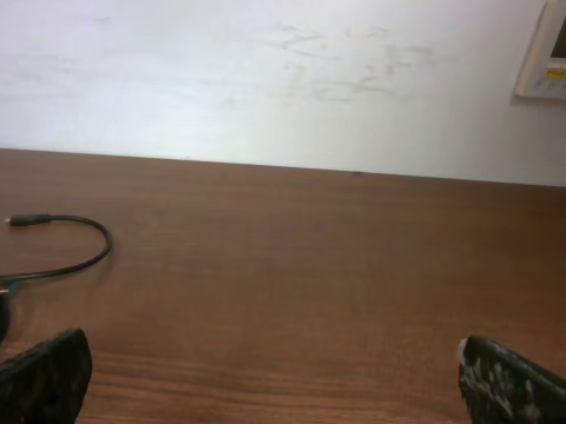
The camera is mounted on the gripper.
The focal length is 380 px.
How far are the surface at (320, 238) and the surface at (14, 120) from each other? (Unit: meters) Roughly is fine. ~0.52 m
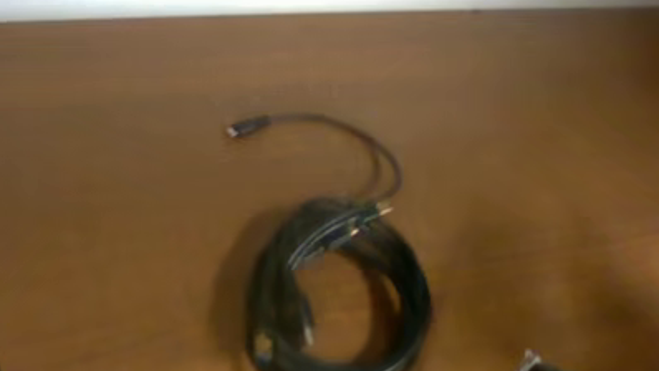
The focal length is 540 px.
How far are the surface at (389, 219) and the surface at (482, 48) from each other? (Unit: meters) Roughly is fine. ~0.36 m
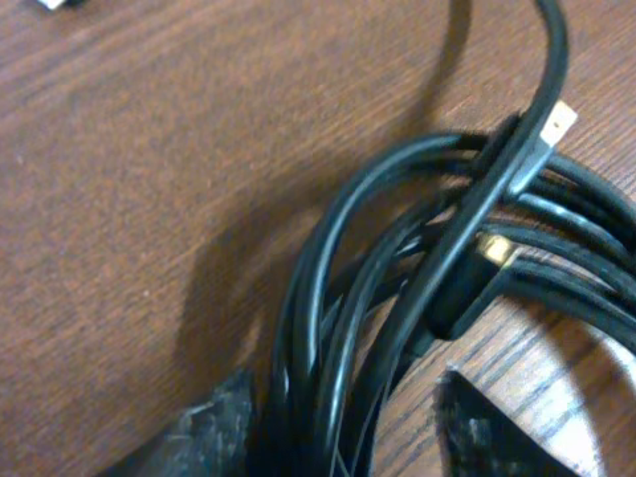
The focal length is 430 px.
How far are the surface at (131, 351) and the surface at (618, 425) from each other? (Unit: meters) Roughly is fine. ~0.14 m
